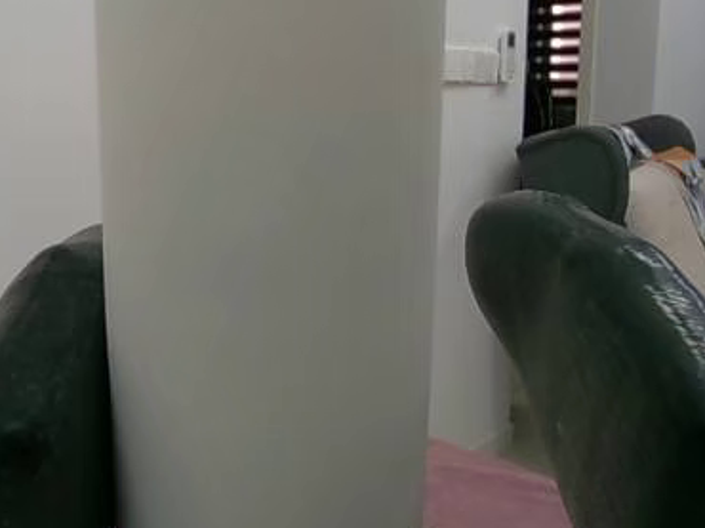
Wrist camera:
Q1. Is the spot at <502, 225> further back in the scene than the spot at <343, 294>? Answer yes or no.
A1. Yes.

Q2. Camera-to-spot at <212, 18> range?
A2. 5.9 centimeters.

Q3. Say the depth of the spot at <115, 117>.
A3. 6.5 centimeters.

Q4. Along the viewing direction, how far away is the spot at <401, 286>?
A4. 7.0 centimeters.

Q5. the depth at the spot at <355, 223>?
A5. 6.6 centimeters.

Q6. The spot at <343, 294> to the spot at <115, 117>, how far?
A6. 2.5 centimeters.

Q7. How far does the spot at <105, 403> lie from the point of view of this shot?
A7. 7.0 centimeters.

